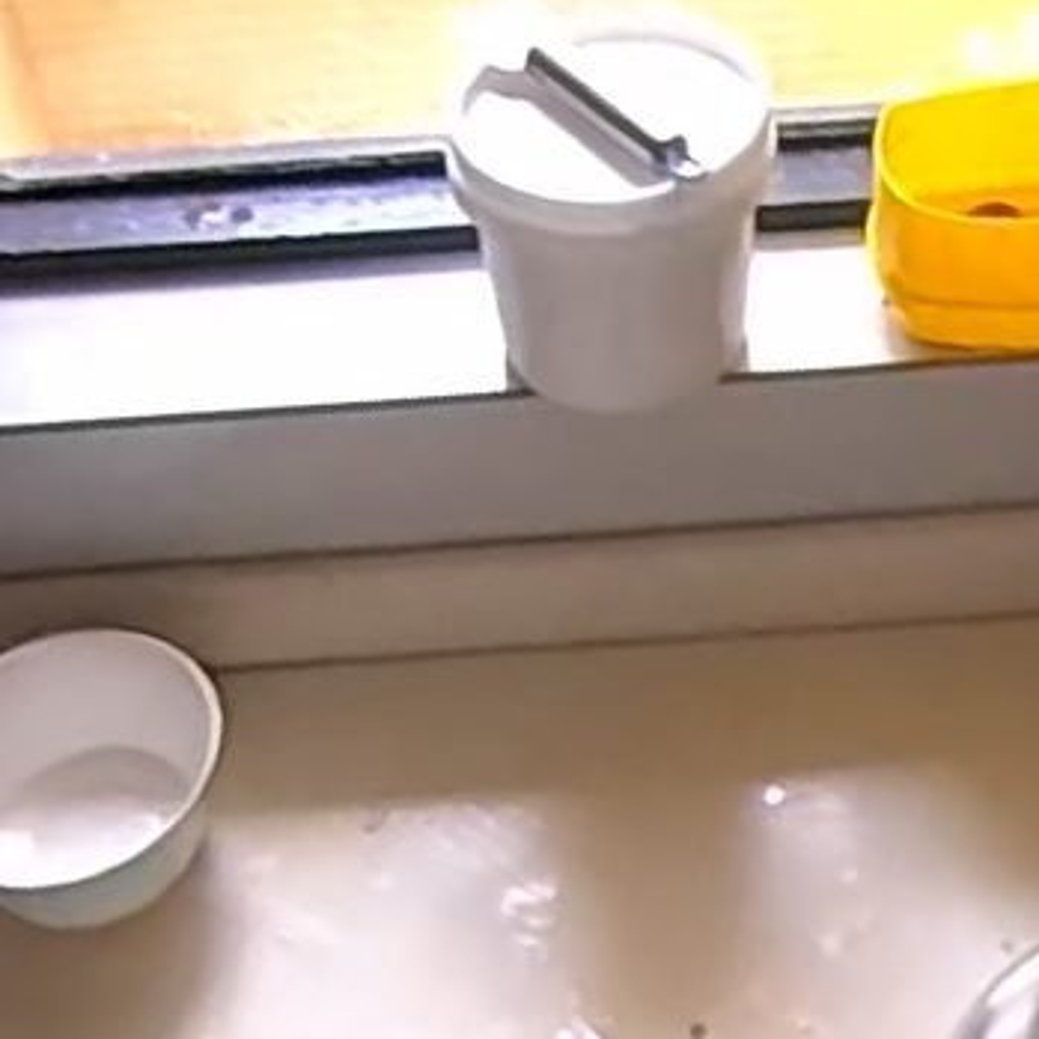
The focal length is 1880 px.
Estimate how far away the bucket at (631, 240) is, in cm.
78.4
